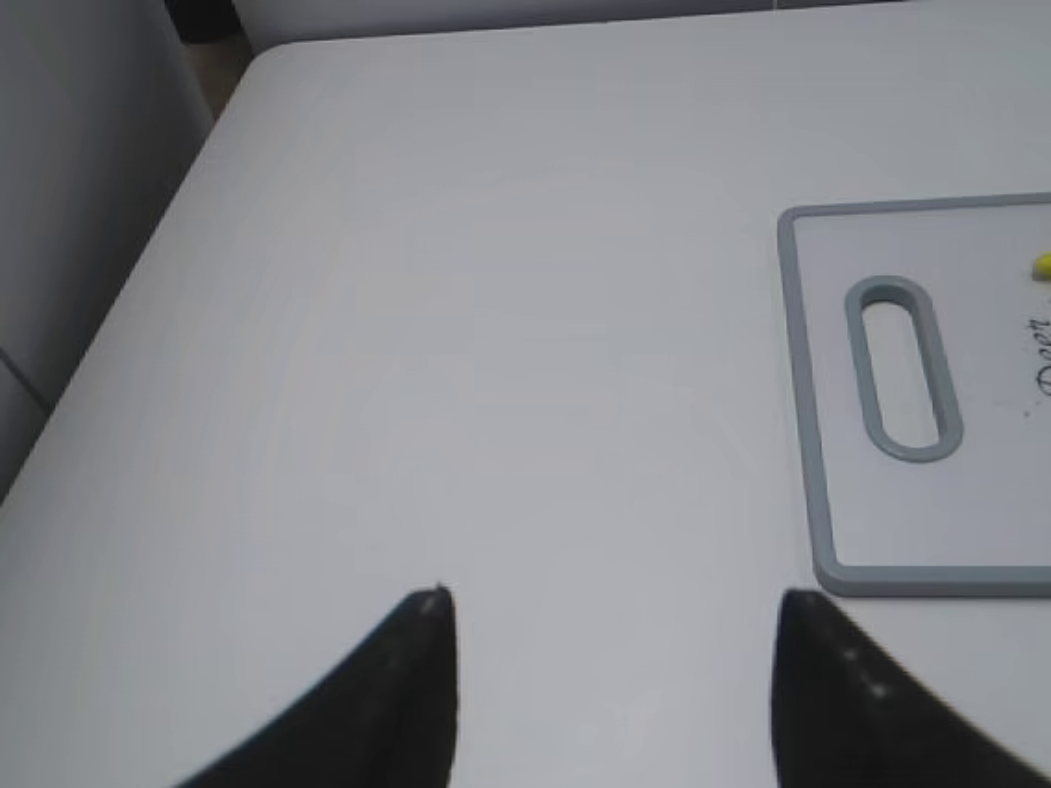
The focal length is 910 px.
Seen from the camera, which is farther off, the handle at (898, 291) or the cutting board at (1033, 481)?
handle
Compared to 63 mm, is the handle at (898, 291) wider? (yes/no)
no
